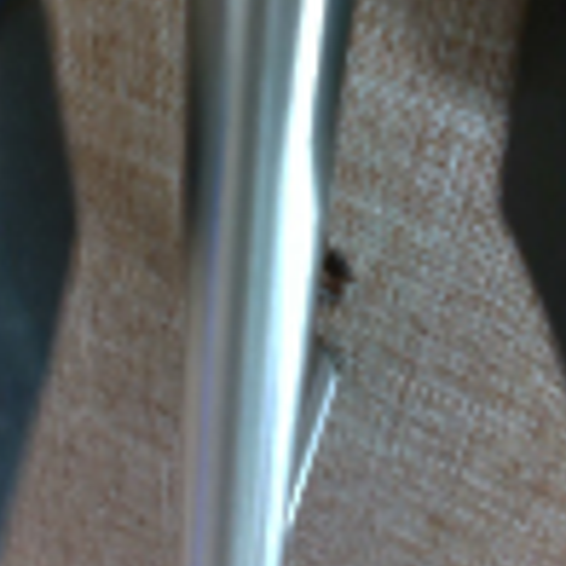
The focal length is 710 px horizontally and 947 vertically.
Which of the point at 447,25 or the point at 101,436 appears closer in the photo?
the point at 447,25

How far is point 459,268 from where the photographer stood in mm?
90

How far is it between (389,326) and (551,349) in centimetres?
2.0

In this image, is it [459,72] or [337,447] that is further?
[337,447]

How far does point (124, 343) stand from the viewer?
11.6 centimetres

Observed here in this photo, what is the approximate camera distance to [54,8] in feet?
0.29

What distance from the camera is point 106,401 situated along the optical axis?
12.5 cm

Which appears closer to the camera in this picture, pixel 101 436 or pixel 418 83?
pixel 418 83

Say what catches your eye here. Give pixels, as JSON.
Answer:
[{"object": "silver bar", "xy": [274, 228]}]

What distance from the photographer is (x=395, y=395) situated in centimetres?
10.4

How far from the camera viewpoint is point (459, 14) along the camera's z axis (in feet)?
0.24

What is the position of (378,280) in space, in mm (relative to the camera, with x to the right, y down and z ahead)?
(13, 0, 94)

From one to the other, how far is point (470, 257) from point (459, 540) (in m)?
0.04

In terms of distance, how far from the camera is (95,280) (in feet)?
0.36

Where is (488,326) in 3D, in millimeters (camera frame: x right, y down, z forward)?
(26, 4, 93)

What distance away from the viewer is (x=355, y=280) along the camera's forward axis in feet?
0.31
